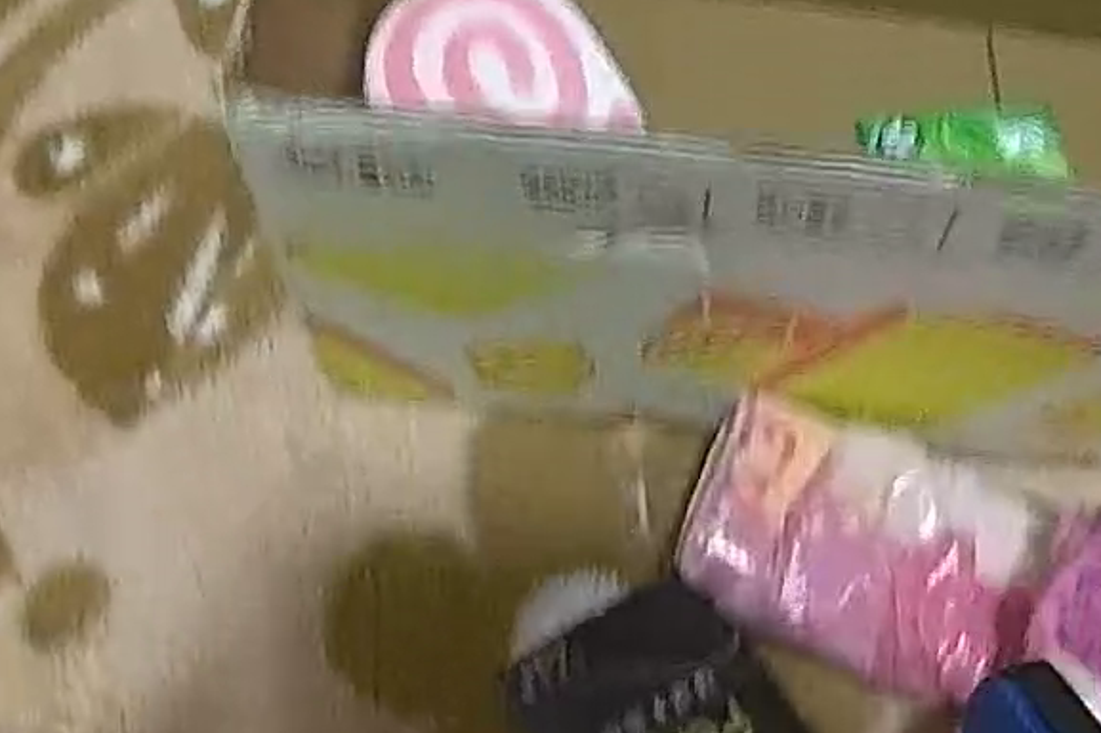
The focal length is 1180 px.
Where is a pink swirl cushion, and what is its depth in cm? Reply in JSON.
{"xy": [497, 56], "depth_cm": 25.4}
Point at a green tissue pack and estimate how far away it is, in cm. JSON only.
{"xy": [974, 136], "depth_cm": 26.6}
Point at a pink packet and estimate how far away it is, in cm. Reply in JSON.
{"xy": [840, 552], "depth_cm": 22.4}
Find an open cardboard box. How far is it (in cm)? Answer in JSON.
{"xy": [869, 314], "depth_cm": 21.0}
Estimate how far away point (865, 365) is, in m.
0.23
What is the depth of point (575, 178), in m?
0.18
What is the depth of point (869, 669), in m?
0.22
